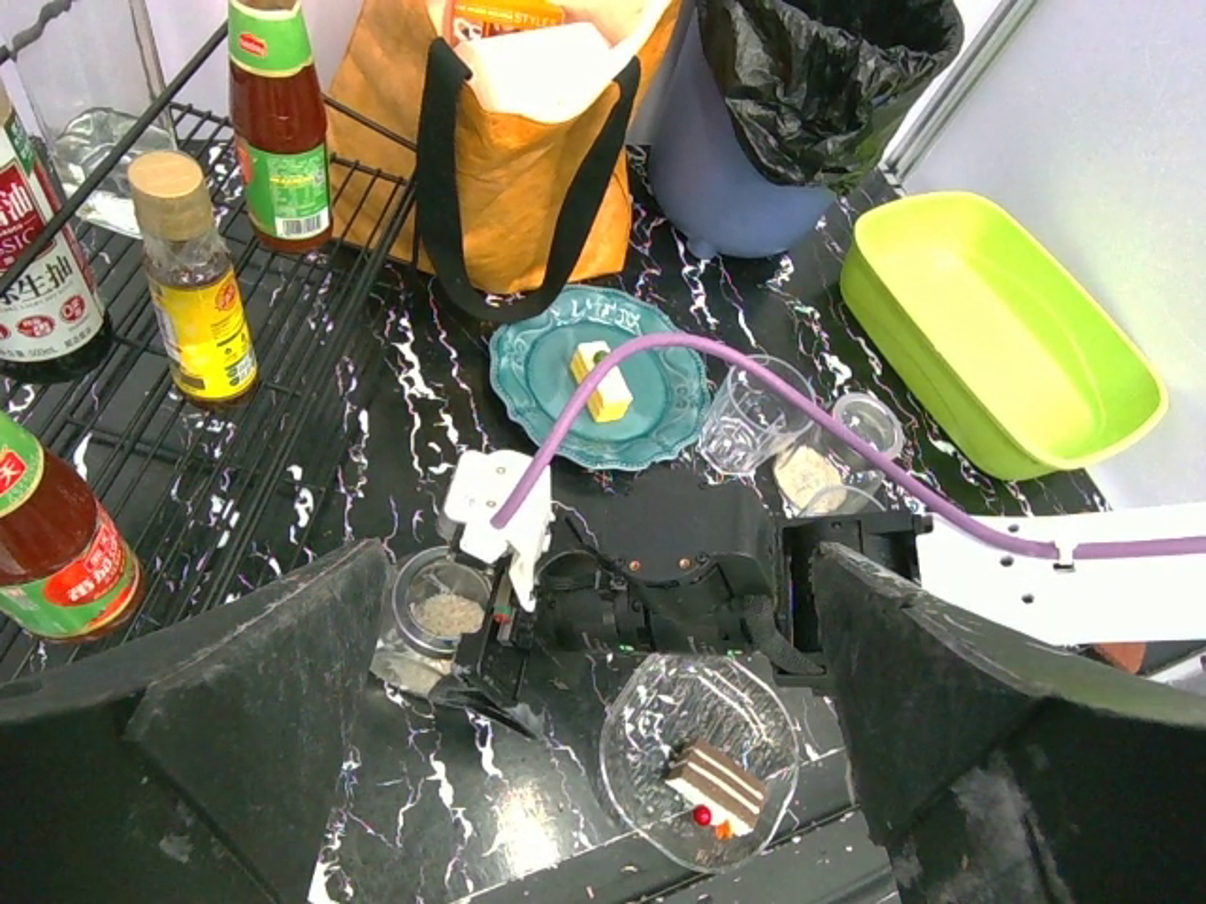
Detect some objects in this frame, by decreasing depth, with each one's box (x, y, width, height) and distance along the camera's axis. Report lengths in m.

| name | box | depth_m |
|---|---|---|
| green plastic basin | [840, 192, 326, 288] | 0.872 |
| blue trash bin | [650, 15, 187, 243] | 0.735 |
| clear plastic cup | [697, 356, 119, 119] | 0.684 |
| teal glass plate | [490, 286, 220, 185] | 0.672 |
| clear plastic cup | [774, 392, 130, 124] | 0.646 |
| yellow butter block | [571, 341, 62, 83] | 0.633 |
| clear glass bowl | [601, 655, 198, 217] | 0.560 |
| black wire rack | [0, 98, 413, 584] | 0.536 |
| chocolate cake slice | [665, 740, 102, 96] | 0.511 |
| red sauce bottle | [228, 0, 104, 252] | 0.407 |
| yellow label spice bottle | [128, 151, 128, 252] | 0.335 |
| red sauce bottle | [0, 414, 143, 226] | 0.290 |

